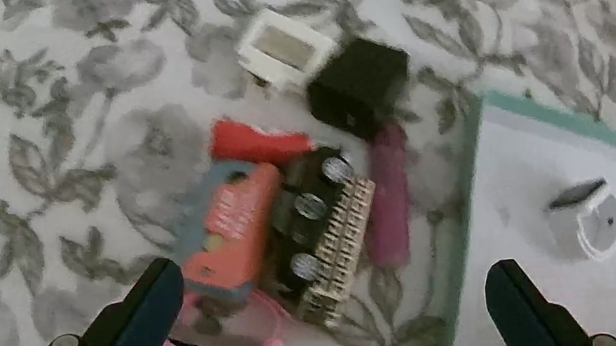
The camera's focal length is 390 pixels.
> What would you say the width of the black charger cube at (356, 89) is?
4.5 cm
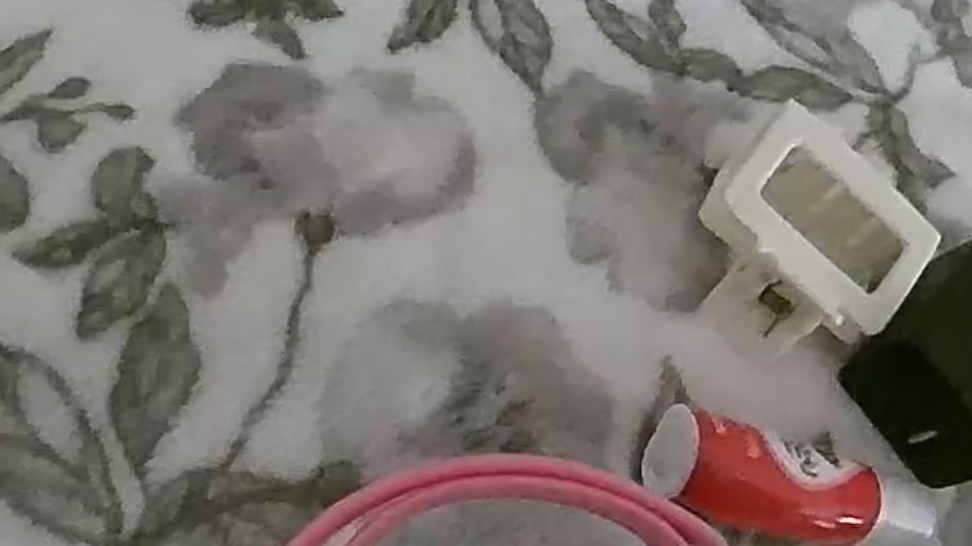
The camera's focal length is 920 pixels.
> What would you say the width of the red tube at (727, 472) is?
2.0 cm
